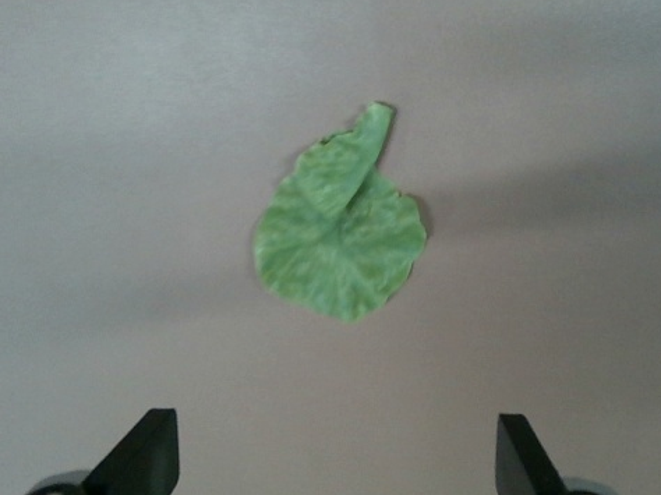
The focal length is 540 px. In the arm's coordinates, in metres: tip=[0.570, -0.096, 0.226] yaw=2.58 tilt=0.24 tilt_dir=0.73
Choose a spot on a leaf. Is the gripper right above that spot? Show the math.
Leaf: at (338, 240)
Where the gripper would land: (377, 231)
Offset right in the image ≈ -0.028 m
Offset up in the image ≈ -0.007 m
Image right, in the arm's axes = (cos(yaw), sin(yaw)) = (cos(2.58), sin(2.58)) = (-0.846, 0.533)
Image up, in the arm's axes = (-sin(yaw), cos(yaw)) = (-0.533, -0.846)
Move = offset right × image right + offset up × image up = -0.028 × (-0.846, 0.533) + (-0.007) × (-0.533, -0.846) = (0.027, -0.009) m
New position = tip + move = (0.570, -0.096) + (0.027, -0.009) = (0.597, -0.105) m
Distance to move = √(0.027² + (-0.009)²) = 0.028 m
Lined up (within 0.02 m)? 0.028 ≥ 0.02, so no
